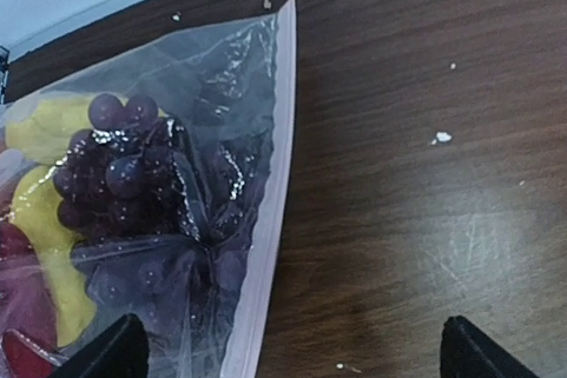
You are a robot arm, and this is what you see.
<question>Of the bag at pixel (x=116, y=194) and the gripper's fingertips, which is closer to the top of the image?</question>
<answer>The bag at pixel (x=116, y=194) is nearer the top of the image than the gripper's fingertips.</answer>
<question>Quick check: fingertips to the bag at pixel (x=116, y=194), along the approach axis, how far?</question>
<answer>Close to 0.089 meters.</answer>
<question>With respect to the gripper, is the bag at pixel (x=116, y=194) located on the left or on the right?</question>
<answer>Looks like left.</answer>
